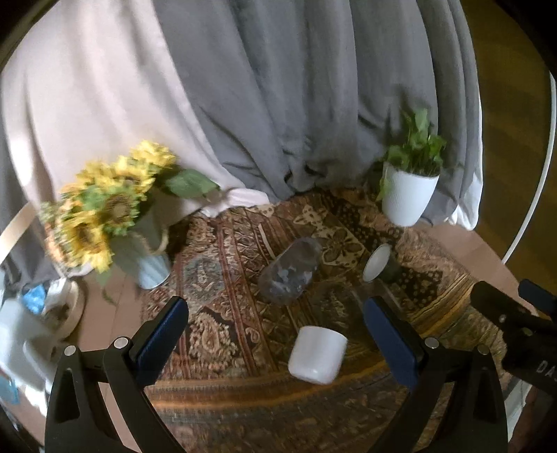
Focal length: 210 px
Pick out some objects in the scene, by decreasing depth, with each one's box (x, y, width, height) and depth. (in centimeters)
1. white plant pot: [382, 162, 57, 65], 40.0 cm
2. green potted plant: [377, 109, 69, 118], 37.4 cm
3. clear plastic bottle: [258, 237, 64, 68], 33.3 cm
4. metal bucket vase: [110, 209, 61, 81], 32.9 cm
5. patterned tablecloth: [142, 190, 362, 263], 24.7 cm
6. white cup: [288, 326, 59, 59], 22.5 cm

